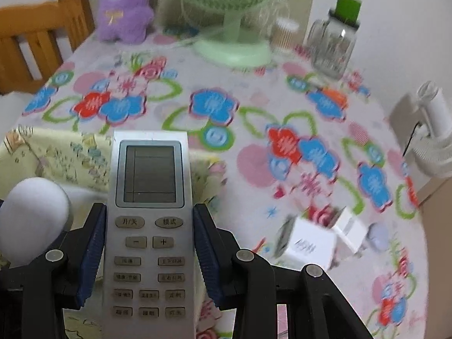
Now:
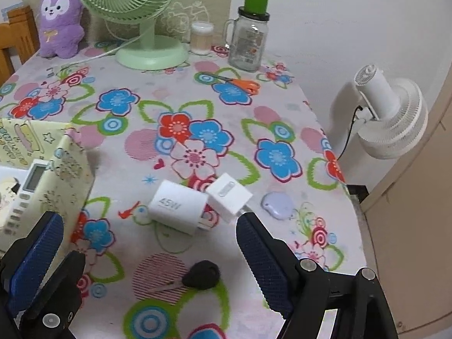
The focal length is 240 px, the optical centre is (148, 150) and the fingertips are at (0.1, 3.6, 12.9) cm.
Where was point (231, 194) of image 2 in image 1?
[352, 232]
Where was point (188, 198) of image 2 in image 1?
[320, 239]
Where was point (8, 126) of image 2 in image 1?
[103, 146]
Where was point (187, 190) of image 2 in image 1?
[317, 228]
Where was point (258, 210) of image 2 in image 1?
[367, 244]
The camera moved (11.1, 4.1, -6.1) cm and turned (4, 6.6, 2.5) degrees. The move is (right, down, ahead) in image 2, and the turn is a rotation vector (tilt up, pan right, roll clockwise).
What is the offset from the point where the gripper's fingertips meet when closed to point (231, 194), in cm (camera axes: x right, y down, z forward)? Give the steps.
Match in image 1: (352, 232)
Lens distortion: too large to triangulate
Depth by eye ≈ 25.7 cm
Right of the camera ≈ 9.3 cm
Down from the camera ≈ 5.0 cm
From the fingertips = (right, down, depth) - fingertips = (9.3, 5.0, 25.7) - (0.1, 3.6, 12.9) = (9.2, 1.4, 12.8) cm
Would closing now pinch that exact spot? no
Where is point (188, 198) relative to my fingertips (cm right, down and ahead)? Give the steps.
Match in image 1: (320, 239)
Lens distortion: too large to triangulate
Depth by eye ≈ 25.4 cm
Right of the camera = (x - centre x) * depth / focal length = (188 - 148) * 25.4 / 240 = 4.2 cm
Down from the camera = (y - centre y) * depth / focal length = (198 - 150) * 25.4 / 240 = 5.1 cm
From the fingertips = (right, down, depth) - fingertips = (4.2, 5.1, 25.4) - (0.1, 3.6, 12.9) = (4.1, 1.5, 12.5) cm
Would closing now pinch that exact spot? no
